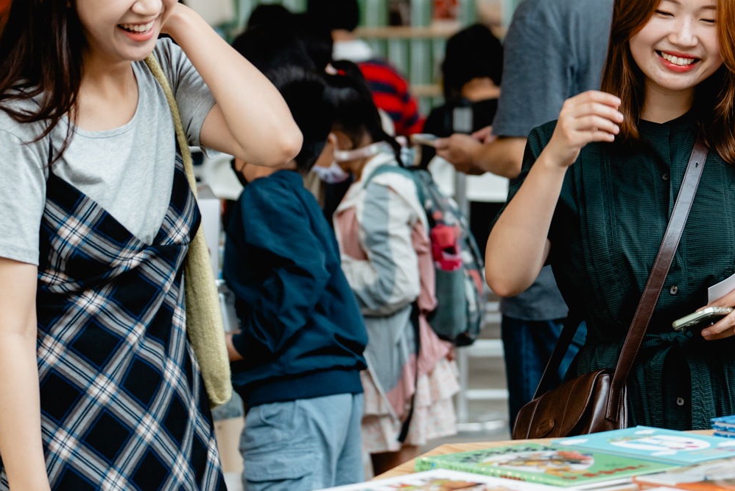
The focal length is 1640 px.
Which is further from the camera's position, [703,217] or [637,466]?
[703,217]

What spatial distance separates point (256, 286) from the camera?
3293 mm

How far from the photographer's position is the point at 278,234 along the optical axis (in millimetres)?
3260

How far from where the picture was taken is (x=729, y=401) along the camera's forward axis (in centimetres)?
248

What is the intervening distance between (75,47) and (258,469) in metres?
1.35

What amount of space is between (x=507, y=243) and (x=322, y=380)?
967mm

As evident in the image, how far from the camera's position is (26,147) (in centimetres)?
212

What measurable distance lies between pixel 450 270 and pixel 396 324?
249 millimetres

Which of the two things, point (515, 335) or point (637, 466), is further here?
point (515, 335)

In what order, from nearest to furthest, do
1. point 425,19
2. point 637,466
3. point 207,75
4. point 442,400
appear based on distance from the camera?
point 637,466 < point 207,75 < point 442,400 < point 425,19

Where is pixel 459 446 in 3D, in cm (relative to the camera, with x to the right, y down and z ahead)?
(12, 26, 212)

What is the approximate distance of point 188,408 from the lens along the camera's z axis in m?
2.31

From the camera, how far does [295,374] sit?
3297 millimetres

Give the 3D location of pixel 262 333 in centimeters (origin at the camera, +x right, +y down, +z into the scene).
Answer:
(-20, 17, 325)

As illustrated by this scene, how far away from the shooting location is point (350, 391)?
3.38 metres

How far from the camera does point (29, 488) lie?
2.10m

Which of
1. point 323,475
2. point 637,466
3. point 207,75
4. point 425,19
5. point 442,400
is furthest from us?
point 425,19

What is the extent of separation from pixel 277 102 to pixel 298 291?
3.19 feet

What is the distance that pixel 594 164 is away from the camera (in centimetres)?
252

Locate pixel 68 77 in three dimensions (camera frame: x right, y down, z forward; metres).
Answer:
(-0.39, -0.22, 2.15)

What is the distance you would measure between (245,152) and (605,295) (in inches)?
23.7

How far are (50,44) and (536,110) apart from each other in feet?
5.41

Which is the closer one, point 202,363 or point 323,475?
point 202,363
